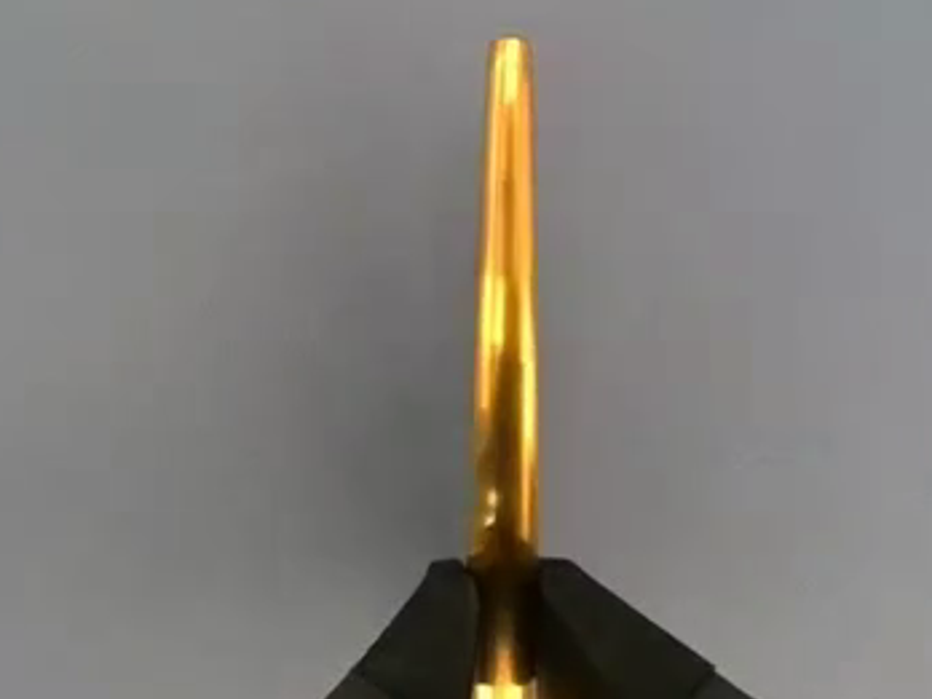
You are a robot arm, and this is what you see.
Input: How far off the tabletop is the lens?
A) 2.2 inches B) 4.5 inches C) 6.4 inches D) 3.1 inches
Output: B)
